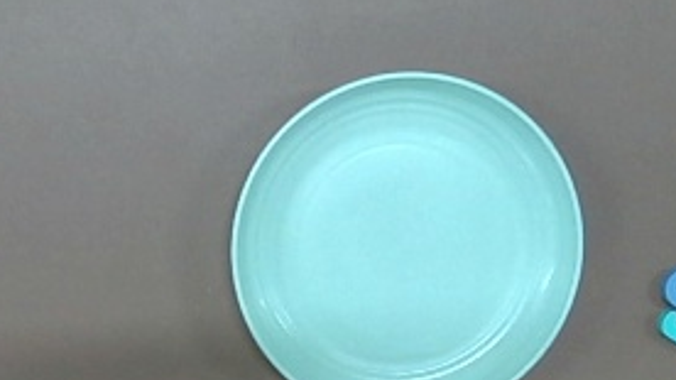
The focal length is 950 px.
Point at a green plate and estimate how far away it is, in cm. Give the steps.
Location: (410, 216)
Edges: (233, 247), (581, 247)
Size in the image = 581 - 233 = 348 px
Actual size ≈ 19.6 cm
Distance = focal length · actual size / size in the image = 950 · 19.6 / 348 = 53.5 cm
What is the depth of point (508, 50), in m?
0.54
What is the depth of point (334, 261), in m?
0.55
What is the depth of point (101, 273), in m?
0.56
